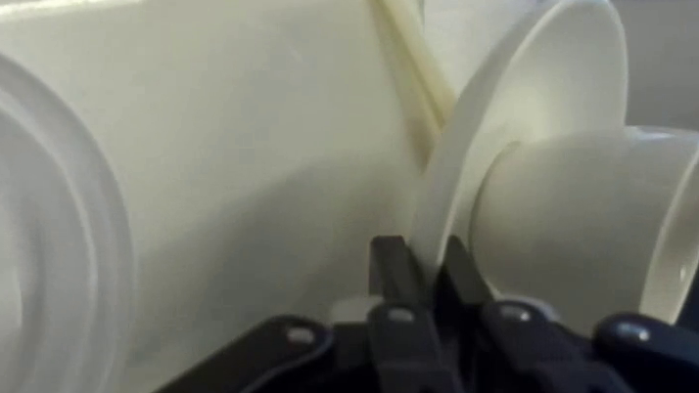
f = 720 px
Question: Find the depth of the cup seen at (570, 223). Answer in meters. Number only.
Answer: 0.182

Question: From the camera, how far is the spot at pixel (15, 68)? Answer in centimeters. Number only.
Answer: 11.4

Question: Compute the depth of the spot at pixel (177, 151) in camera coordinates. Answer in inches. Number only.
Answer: 6.6

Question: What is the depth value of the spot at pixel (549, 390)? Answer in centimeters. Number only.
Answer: 10.1

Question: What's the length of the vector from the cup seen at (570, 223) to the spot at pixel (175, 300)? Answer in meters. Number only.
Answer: 0.099

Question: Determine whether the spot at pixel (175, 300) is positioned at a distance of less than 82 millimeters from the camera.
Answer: No.

